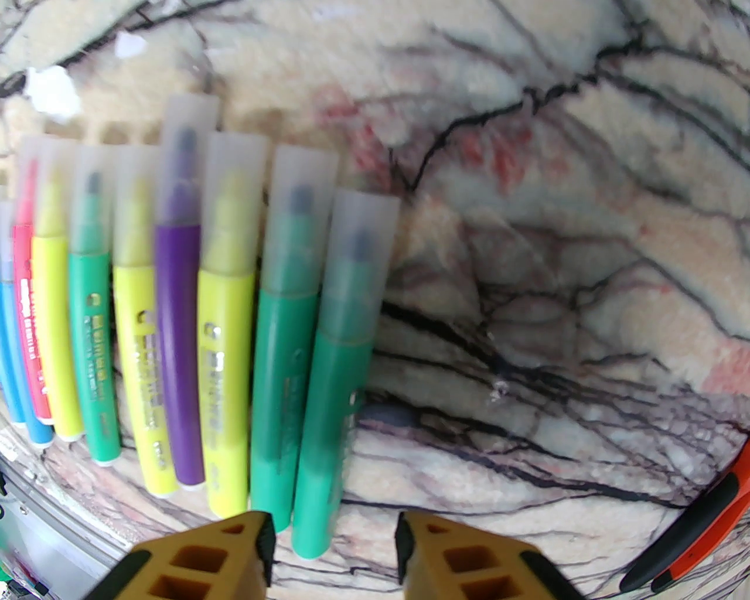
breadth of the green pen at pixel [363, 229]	0.6 inches
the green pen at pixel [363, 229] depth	3.5 inches
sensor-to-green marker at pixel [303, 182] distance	3.6 inches
